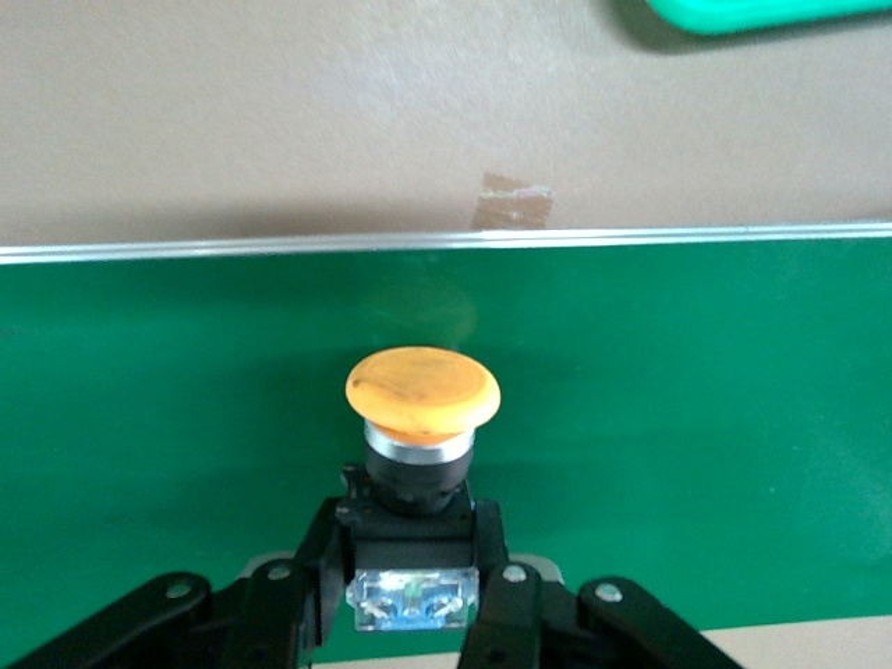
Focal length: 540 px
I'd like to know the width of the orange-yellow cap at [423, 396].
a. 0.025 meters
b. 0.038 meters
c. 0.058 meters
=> b
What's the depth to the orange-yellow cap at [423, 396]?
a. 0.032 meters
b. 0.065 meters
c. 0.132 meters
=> c
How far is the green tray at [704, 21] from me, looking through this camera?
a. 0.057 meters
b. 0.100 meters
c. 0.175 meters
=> c
